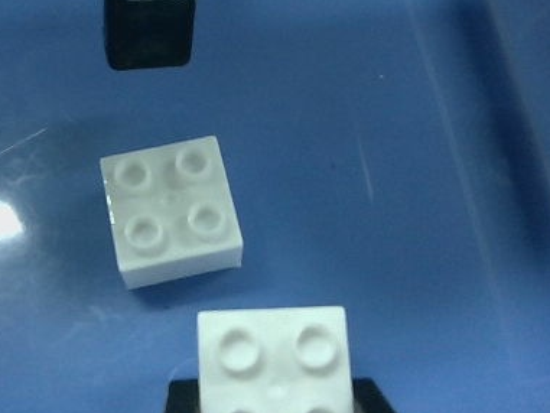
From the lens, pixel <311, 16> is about 217 mm away.
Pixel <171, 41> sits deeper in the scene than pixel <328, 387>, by 23 mm.
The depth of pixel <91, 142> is 195 mm.
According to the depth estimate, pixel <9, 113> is 196 mm from the camera.
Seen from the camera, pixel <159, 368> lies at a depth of 174 mm.
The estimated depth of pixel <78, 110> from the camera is 198 mm.
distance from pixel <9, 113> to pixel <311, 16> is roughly 100 mm
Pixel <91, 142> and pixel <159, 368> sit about 69 mm from each other.
